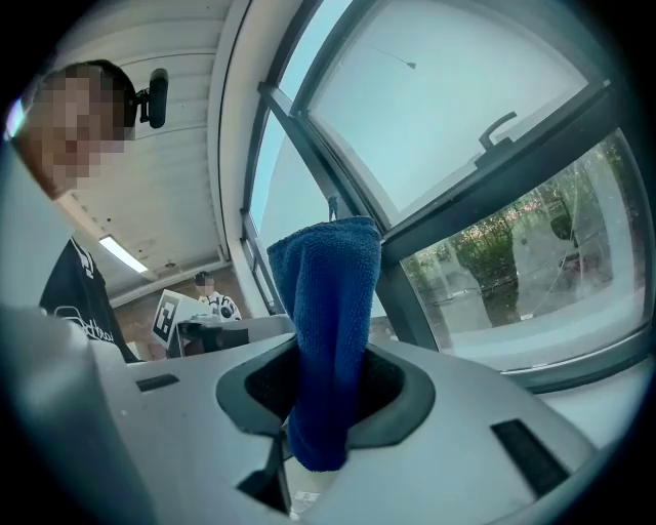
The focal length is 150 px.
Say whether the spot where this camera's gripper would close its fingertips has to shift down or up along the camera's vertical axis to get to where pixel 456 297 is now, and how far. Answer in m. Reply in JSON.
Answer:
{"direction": "down", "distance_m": 0.081}

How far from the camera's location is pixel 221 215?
2153 millimetres

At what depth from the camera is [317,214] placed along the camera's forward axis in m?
0.852

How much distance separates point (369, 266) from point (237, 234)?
10.536ft

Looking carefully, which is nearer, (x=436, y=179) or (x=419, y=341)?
(x=436, y=179)

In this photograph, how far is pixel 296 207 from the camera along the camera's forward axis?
1.000 meters

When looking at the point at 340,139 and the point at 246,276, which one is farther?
the point at 246,276

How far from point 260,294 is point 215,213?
163.6 cm

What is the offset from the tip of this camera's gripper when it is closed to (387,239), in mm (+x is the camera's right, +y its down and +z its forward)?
(209, -124, 401)

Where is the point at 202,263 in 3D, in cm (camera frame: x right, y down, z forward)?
(-306.0, 7.0, 312.3)

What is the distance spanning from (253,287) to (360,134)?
2937 mm

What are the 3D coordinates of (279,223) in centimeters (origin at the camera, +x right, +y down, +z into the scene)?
(-44.1, -32.9, 131.4)

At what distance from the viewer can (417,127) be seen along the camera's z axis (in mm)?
351

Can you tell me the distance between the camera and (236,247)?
2.832 m

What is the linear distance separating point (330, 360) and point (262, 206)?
1754 millimetres

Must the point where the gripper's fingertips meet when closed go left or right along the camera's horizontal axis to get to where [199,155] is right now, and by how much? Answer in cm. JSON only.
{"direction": "left", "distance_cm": 148.8}

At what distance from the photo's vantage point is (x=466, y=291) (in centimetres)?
41.9

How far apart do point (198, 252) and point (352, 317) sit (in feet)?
13.556

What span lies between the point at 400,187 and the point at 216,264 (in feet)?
13.561

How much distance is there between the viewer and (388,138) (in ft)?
1.427

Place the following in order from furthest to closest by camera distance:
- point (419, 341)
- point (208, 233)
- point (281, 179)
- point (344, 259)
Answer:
1. point (208, 233)
2. point (281, 179)
3. point (419, 341)
4. point (344, 259)

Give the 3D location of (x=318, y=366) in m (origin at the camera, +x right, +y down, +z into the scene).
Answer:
(-0.006, 0.060, 0.077)

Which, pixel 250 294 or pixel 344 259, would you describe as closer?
pixel 344 259

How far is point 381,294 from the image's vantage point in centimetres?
54.8

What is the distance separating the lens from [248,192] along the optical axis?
1.818 meters

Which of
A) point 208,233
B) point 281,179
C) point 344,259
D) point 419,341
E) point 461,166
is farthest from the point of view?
point 208,233

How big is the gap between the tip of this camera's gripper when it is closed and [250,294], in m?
3.072
